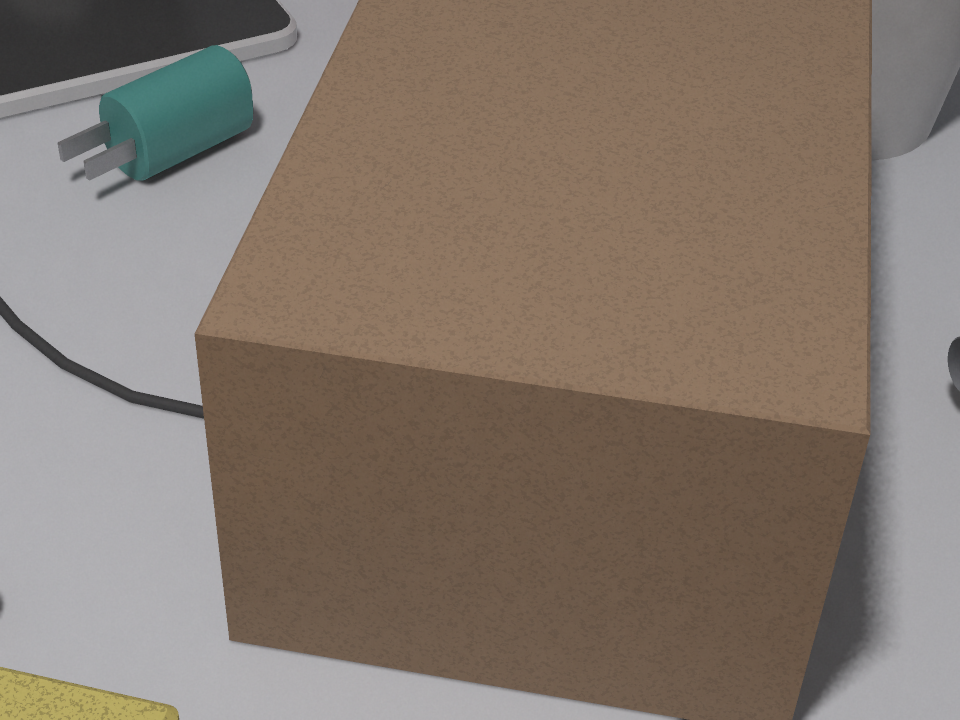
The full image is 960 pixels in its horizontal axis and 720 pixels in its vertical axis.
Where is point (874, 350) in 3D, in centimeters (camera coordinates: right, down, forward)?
(10.7, -0.3, 43.4)

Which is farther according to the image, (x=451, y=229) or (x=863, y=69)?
(x=863, y=69)

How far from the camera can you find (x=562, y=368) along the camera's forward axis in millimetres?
288

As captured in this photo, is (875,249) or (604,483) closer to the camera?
(604,483)

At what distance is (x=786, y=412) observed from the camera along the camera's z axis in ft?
0.92

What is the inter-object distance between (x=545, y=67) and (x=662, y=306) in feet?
0.28

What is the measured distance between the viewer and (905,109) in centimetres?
48.7

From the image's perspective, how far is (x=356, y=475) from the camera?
1.016 ft

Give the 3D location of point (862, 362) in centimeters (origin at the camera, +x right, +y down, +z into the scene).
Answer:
(7.0, 0.0, 29.2)

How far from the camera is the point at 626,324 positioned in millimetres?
297

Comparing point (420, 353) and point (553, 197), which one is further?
point (553, 197)

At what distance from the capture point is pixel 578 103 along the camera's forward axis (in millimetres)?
353

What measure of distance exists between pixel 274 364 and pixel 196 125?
0.20m

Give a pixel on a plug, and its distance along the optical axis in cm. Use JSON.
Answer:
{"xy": [167, 116], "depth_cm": 46.8}

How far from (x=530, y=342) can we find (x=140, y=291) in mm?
182

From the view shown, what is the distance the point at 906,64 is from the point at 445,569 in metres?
0.24

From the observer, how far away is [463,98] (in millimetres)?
353

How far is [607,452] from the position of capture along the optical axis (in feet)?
0.96
